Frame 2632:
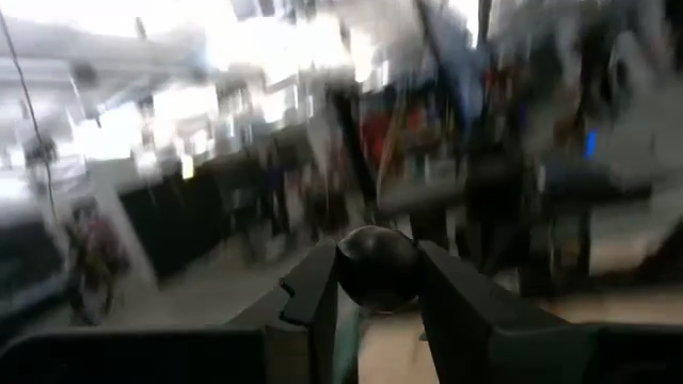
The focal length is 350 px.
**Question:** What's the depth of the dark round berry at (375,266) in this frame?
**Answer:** 0.09 metres

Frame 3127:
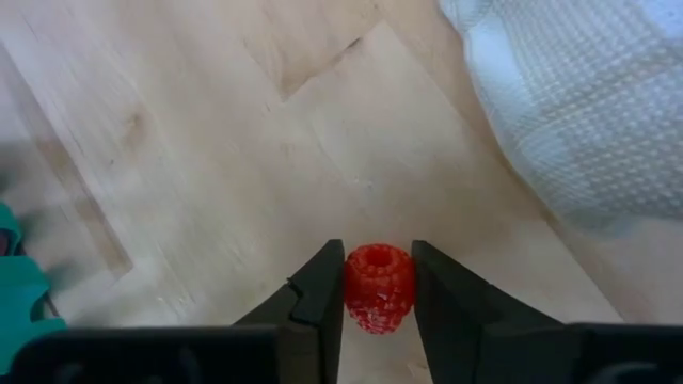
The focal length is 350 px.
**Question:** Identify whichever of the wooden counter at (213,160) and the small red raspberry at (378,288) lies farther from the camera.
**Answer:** The wooden counter

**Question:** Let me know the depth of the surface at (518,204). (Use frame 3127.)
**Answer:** 0.10 metres

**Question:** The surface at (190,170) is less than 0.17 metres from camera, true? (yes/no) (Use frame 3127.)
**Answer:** Yes

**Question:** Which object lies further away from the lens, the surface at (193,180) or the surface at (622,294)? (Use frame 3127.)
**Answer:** The surface at (193,180)

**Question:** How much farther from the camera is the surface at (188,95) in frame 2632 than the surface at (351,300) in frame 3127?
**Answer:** 3.50 metres

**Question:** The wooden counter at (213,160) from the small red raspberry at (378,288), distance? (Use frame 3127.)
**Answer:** 0.08 metres

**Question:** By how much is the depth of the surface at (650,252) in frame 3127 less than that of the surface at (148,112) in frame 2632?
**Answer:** 3.42 metres

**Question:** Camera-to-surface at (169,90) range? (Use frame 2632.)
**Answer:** 3.54 metres

